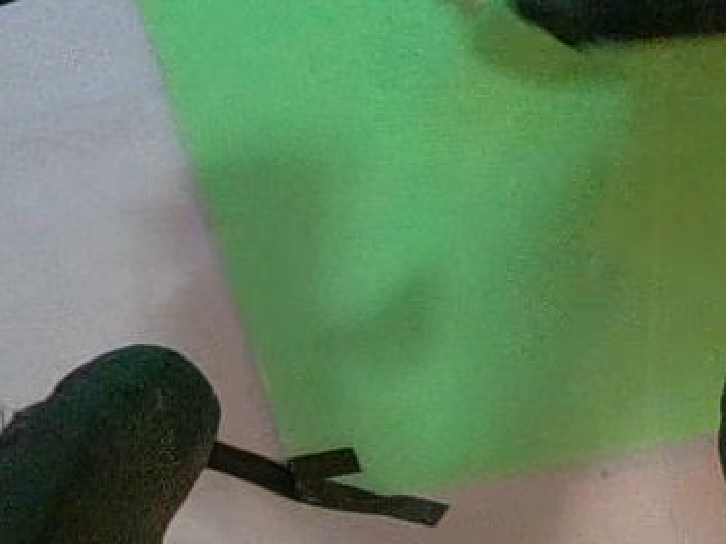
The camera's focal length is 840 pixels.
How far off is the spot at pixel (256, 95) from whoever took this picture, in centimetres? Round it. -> approximately 27 centimetres
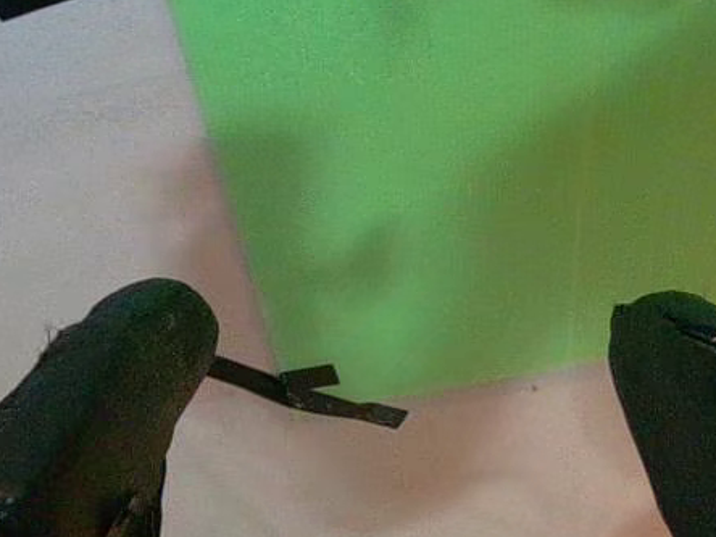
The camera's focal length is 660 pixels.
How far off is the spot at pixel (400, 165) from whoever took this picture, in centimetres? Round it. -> approximately 28 centimetres
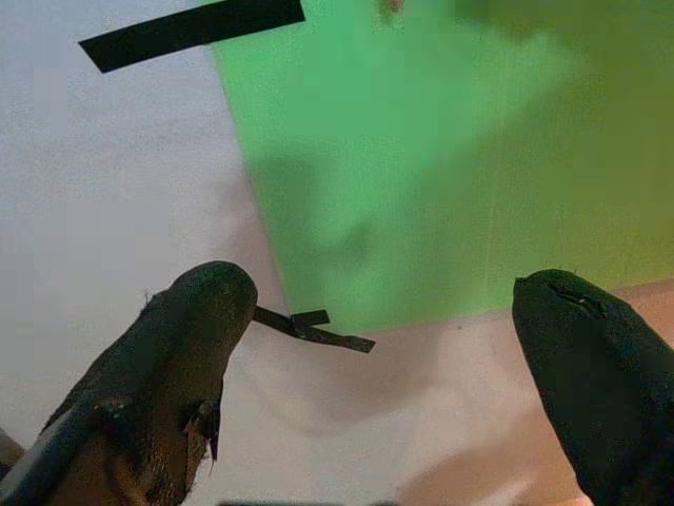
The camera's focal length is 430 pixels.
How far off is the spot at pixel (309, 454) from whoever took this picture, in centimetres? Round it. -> approximately 46 centimetres
